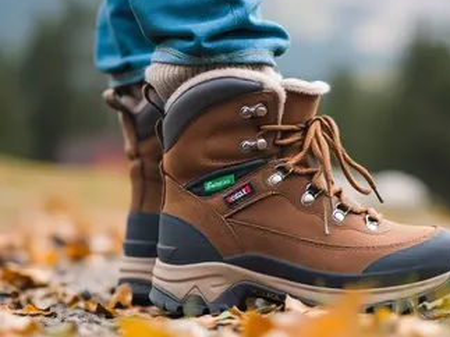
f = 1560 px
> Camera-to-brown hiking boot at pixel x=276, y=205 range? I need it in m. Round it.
About 1.4 m from the camera.
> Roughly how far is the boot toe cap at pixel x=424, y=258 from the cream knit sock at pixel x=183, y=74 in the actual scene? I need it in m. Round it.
Estimated: 0.3 m.
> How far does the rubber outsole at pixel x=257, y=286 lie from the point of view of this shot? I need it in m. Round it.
Depth: 1.4 m.
